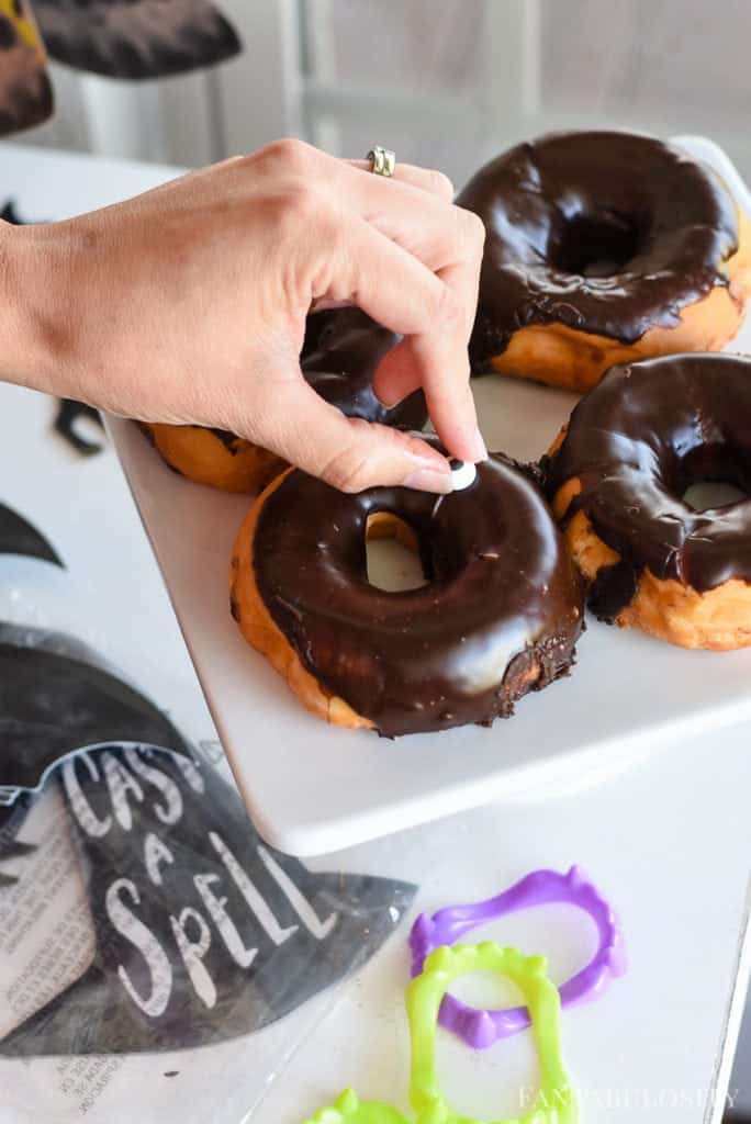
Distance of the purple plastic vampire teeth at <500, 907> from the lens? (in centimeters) 48.9 cm from the camera.
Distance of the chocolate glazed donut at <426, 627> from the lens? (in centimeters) 43.8 cm from the camera.
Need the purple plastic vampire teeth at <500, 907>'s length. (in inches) Looks like 2.1 in.
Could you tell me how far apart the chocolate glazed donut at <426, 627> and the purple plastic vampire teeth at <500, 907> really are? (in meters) Looks like 0.092 m.
